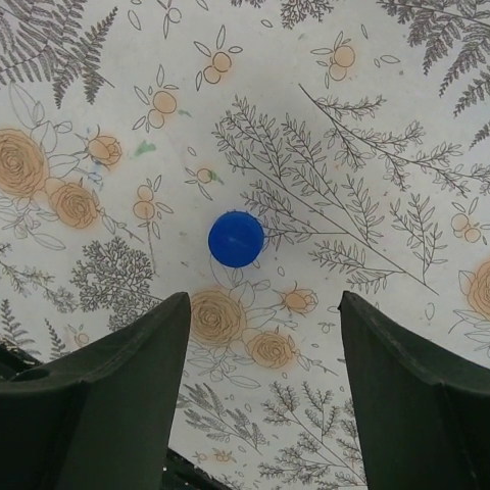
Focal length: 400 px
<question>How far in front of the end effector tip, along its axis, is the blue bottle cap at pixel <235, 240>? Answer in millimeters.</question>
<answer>62 millimeters from the fingertips.</answer>
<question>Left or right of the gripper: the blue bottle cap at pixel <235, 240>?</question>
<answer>Confirmed: left.</answer>
